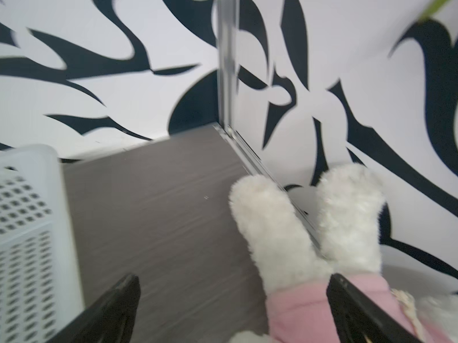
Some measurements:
**Question:** How far do the fingertips need to slide left or right to match up with the plush toy at (274, 237)? Report lengths in m.
**Answer:** right 0.035

**Question:** fingertips to the white perforated basket at (13, 225), forward component along the gripper's pointing direction only? Report lengths in m. Number only.
**Answer:** 0.133

**Question:** Depth to the plush toy at (274, 237), please. Report lengths in m. Number only.
**Answer:** 0.197

**Question:** Compared with the jaws, is the white perforated basket at (13, 225) on the left or the right?
**Answer:** left

